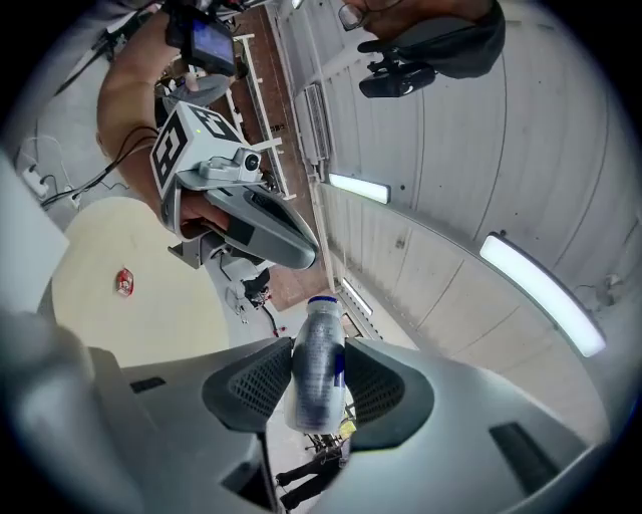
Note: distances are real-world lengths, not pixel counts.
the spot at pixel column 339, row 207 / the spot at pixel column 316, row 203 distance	55cm
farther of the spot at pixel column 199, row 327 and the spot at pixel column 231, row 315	the spot at pixel column 231, row 315
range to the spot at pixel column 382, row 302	304cm
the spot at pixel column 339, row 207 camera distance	334cm
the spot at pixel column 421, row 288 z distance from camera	202cm
